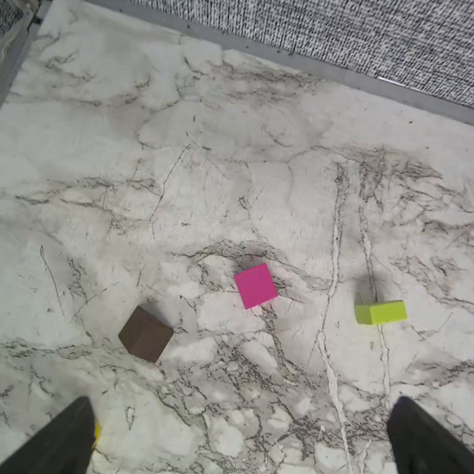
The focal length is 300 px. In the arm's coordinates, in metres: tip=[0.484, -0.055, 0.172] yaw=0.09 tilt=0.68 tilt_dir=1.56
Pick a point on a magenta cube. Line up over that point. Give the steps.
Magenta cube: pixel (255, 286)
Going straight down, the gripper lands at: (223, 348)
Error right in the picture: about 0.027 m
Error up in the picture: about 0.049 m
Picture right, in the arm's axes = (cos(yaw), sin(yaw)) = (cos(0.09), sin(0.09)) = (0.996, 0.090)
Picture up, in the arm's axes = (-sin(yaw), cos(yaw)) = (-0.090, 0.996)
Move = error right * picture right + error up * picture up = 0.027 * (0.996, 0.090) + 0.049 * (-0.090, 0.996) = (0.022, 0.051) m
Goal = tip + move = (0.484, -0.055) + (0.022, 0.051) = (0.506, -0.004) m
Length of the move = sqrt(0.022^2 + 0.051^2) = 0.056 m
Already lined up (within 0.02 m)? 0.056 >= 0.02, so no
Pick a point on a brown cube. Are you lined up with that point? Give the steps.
Brown cube: pixel (146, 334)
Going straight down, the gripper lands at: (223, 348)
Error right in the picture: about -0.063 m
Error up in the picture: about 0.013 m
Picture right, in the arm's axes = (cos(yaw), sin(yaw)) = (cos(0.09), sin(0.09)) = (0.996, 0.090)
Picture up, in the arm's axes = (-sin(yaw), cos(yaw)) = (-0.090, 0.996)
Move = error right * picture right + error up * picture up = -0.063 * (0.996, 0.090) + 0.013 * (-0.090, 0.996) = (-0.064, 0.007) m
Goal = tip + move = (0.484, -0.055) + (-0.064, 0.007) = (0.420, -0.048) m
Length of the move = sqrt((-0.064)^2 + 0.007^2) = 0.064 m
Lined up (within 0.02 m)? 0.064 >= 0.02, so no
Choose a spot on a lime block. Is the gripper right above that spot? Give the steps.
Lime block: pixel (379, 312)
Going straight down, the gripper lands at: (223, 348)
Error right in the picture: about 0.127 m
Error up in the picture: about 0.028 m
Picture right, in the arm's axes = (cos(yaw), sin(yaw)) = (cos(0.09), sin(0.09)) = (0.996, 0.090)
Picture up, in the arm's axes = (-sin(yaw), cos(yaw)) = (-0.090, 0.996)
Move = error right * picture right + error up * picture up = 0.127 * (0.996, 0.090) + 0.028 * (-0.090, 0.996) = (0.124, 0.039) m
Goal = tip + move = (0.484, -0.055) + (0.124, 0.039) = (0.608, -0.016) m
Length of the move = sqrt(0.124^2 + 0.039^2) = 0.130 m
Lined up (within 0.02 m)? 0.130 >= 0.02, so no
